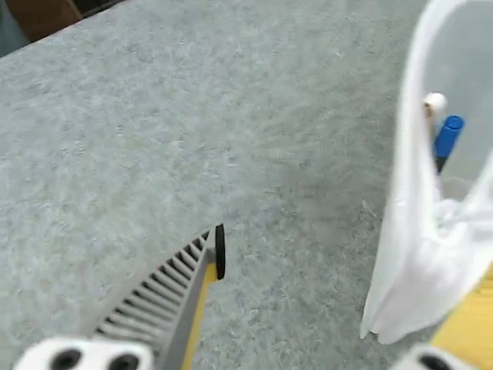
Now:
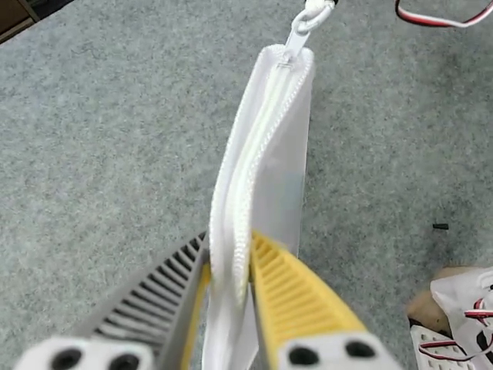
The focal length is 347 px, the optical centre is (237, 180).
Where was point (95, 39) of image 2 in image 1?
[143, 41]
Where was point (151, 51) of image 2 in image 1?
[202, 57]
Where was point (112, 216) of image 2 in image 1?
[135, 239]
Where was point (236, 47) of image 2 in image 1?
[297, 60]
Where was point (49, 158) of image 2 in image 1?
[75, 164]
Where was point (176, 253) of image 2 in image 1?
on the gripper
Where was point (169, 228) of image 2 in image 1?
hidden
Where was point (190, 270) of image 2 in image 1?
on the gripper
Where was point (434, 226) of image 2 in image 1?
out of view
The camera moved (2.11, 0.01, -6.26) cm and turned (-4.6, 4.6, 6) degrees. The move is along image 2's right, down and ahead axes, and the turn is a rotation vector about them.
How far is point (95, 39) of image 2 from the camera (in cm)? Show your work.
Same point in image 1: (143, 41)
Lens distortion: small
Corrected for the turn = (143, 41) rotated by (4.6, -4.6, -6) degrees = (92, 16)
Parallax in y = 16 - 39 = -23 px
Pixels from centre = 16 - 180 = -164 px
Depth = (focal length * move down - pixels from centre * move ahead) / parallax = (347 * 0.01 - (-164) * (-6.26)) / (-23) = (3.47 - 1026.64) / (-23) = -1023.17 / (-23) = 44.5 cm
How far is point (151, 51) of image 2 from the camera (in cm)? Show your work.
Same point in image 1: (202, 57)
Lens distortion: small
Corrected for the turn = (202, 57) rotated by (4.6, -4.6, -6) degrees = (157, 29)
Parallax in y = 29 - 51 = -22 px
Pixels from centre = 29 - 180 = -151 px
Depth = (focal length * move down - pixels from centre * move ahead) / parallax = (347 * 0.01 - (-151) * (-6.26)) / (-22) = (3.47 - 945.26) / (-22) = -941.79 / (-22) = 42.8 cm
